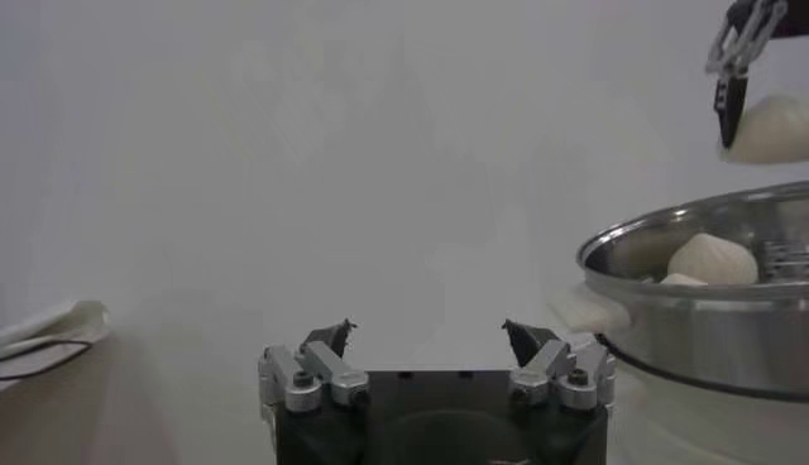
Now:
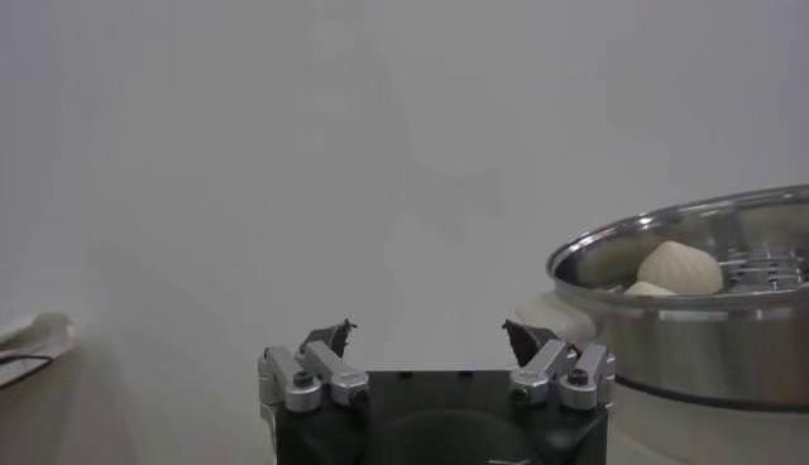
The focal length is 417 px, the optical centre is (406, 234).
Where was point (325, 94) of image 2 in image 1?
[351, 87]
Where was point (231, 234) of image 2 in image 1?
[259, 225]
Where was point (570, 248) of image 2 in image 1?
[600, 239]
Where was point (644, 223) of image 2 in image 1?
[676, 215]
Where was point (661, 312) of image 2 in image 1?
[696, 302]
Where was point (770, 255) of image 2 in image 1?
[806, 249]
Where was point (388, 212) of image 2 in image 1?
[413, 205]
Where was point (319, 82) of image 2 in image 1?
[345, 75]
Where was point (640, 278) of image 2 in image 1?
[672, 270]
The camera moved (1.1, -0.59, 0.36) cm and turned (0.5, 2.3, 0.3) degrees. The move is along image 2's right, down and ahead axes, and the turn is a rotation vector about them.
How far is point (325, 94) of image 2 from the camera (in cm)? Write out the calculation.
Same point in image 1: (351, 87)
Lens distortion: small
Without the rotation = (351, 87) rotated by (-0.5, -2.3, -0.3) degrees = (333, 91)
Disparity in x = 333 - 325 = 8 px, too small to triangulate
Estimated depth ≈ 60.5 cm
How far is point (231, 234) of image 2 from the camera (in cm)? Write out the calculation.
Same point in image 1: (259, 225)
Lens distortion: small
Without the rotation = (259, 225) rotated by (-0.5, -2.3, -0.3) degrees = (240, 229)
Disparity in x = 240 - 231 = 9 px, too small to triangulate
Estimated depth ≈ 62.0 cm
